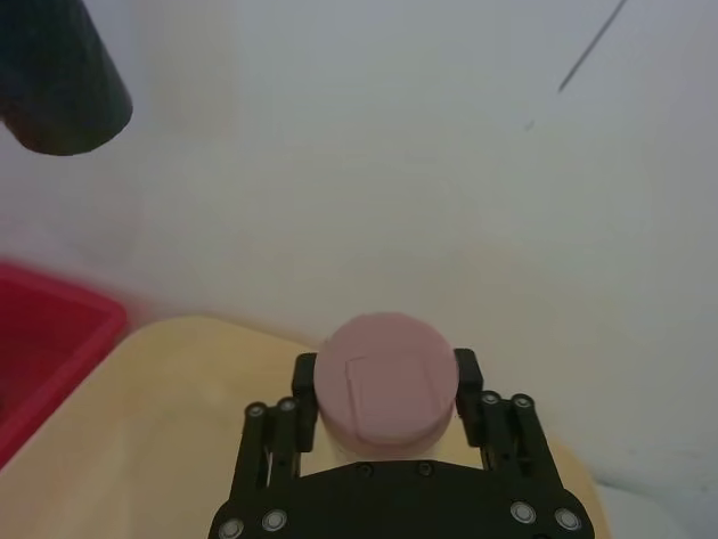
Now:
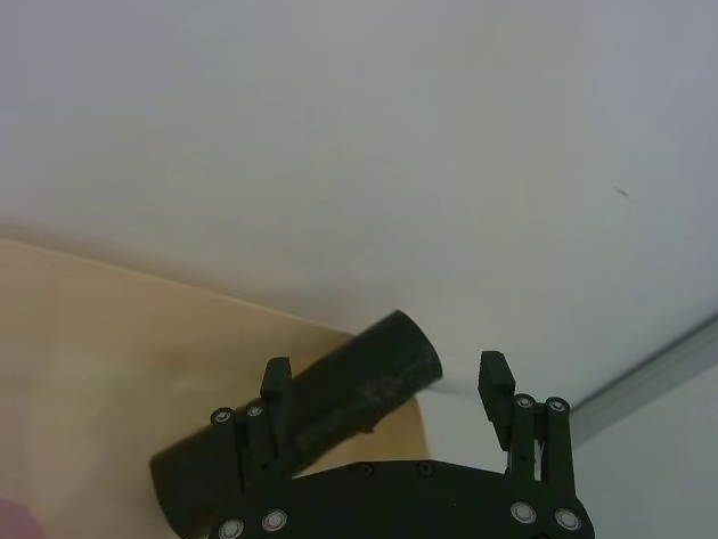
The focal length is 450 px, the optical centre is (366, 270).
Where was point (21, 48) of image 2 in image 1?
[333, 242]
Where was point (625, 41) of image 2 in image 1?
out of view
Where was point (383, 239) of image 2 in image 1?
[554, 349]
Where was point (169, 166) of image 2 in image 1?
[403, 301]
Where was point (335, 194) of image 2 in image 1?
[516, 316]
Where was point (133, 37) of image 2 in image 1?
[393, 231]
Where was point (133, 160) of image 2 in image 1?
[382, 298]
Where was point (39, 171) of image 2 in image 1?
[325, 306]
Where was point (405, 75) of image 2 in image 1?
[565, 238]
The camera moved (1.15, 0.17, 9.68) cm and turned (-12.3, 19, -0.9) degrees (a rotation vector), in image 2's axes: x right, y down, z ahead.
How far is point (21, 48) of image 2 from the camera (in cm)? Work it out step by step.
Same point in image 1: (333, 242)
Lens distortion: small
With the camera's turn undone = (333, 242) rotated by (12.3, -19, 0.9) degrees = (169, 132)
Shift in x = 169 − 21 = 148 px
Pixels from centre = 169 − 366 = -197 px
Depth = (focal length × move right − pixels from centre × move ahead) ÷ shift = (450 × 1.15 − (-197) × 9.68) ÷ 148 = (517.5 − (-1906.96)) ÷ 148 = 2424.46 ÷ 148 = 16.4 cm
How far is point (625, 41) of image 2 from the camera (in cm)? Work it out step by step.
Same point in image 1: out of view, so can't triangulate
Estimated depth ≈ 17.1 cm
